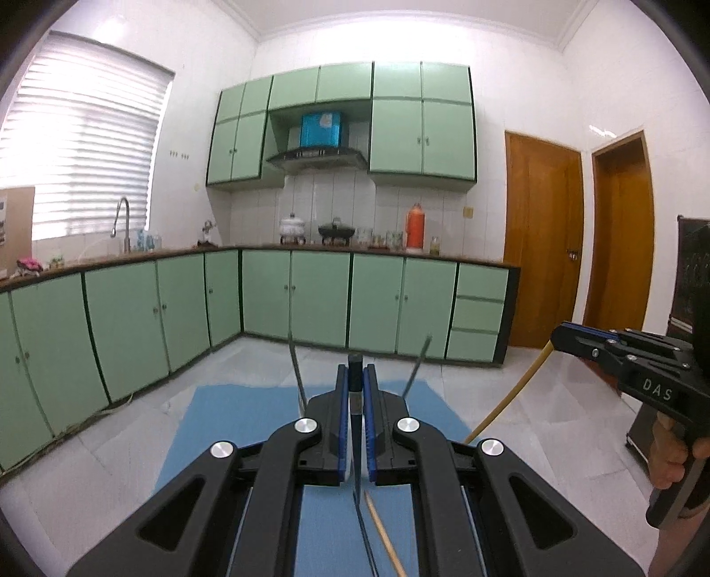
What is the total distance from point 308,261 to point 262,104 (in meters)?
1.518

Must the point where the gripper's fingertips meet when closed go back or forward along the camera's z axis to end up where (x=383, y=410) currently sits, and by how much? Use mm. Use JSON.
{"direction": "back", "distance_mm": 41}

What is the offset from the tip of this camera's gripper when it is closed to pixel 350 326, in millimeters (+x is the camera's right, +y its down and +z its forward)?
(-34, 135, 1855)

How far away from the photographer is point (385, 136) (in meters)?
1.711

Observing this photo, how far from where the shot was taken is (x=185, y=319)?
1.505 m

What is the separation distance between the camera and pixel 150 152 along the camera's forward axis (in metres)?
1.398

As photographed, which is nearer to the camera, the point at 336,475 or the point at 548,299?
the point at 336,475

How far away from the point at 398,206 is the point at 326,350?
4.433 feet

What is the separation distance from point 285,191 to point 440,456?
2.685 metres

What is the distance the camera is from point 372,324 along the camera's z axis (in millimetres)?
1944

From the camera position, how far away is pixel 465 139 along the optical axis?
5.223ft

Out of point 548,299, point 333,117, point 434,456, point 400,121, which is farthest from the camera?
point 548,299

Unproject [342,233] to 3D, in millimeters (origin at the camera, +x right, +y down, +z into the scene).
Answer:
(-101, -537, 2062)

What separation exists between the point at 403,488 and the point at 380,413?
360 millimetres

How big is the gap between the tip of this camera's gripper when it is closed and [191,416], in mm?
501

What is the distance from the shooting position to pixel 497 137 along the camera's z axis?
1885 mm

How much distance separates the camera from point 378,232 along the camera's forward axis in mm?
2305

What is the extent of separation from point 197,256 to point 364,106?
1.705m

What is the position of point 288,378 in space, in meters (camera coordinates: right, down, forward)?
(-0.417, 0.475, 1.625)

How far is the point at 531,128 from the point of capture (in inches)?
69.75

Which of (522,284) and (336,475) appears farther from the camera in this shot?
(522,284)

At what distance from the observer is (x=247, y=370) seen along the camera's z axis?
65.36 inches

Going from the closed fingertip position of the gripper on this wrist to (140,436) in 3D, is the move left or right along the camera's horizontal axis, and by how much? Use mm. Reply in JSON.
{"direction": "left", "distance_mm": 1006}

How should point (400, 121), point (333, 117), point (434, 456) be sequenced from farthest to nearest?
1. point (333, 117)
2. point (400, 121)
3. point (434, 456)

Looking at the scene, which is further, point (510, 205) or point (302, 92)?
point (510, 205)

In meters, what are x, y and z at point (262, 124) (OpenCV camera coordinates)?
(-0.790, -1.519, 1.870)

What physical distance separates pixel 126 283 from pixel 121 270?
7.2 centimetres
